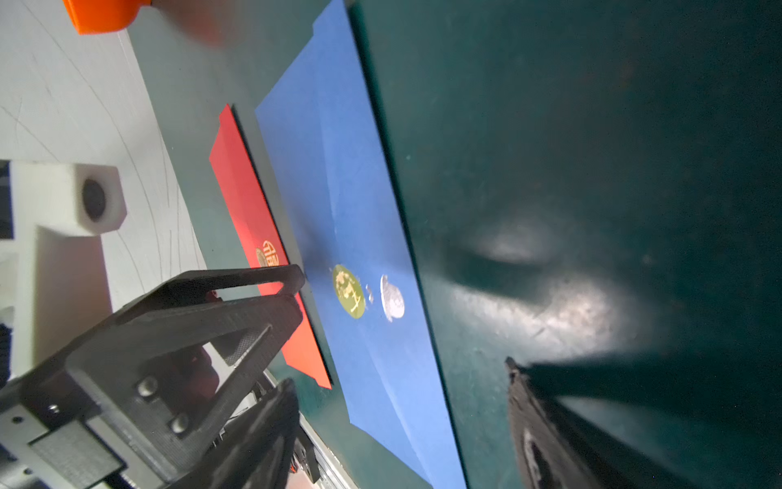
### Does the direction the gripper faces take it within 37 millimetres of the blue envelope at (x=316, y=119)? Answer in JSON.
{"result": false}

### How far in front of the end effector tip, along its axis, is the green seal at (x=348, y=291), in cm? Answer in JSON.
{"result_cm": 6.6}

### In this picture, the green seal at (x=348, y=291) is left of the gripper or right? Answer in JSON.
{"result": "left"}

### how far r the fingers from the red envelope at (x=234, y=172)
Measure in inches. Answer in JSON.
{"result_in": 9.0}

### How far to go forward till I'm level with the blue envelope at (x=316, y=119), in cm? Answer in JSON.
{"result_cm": 8.0}

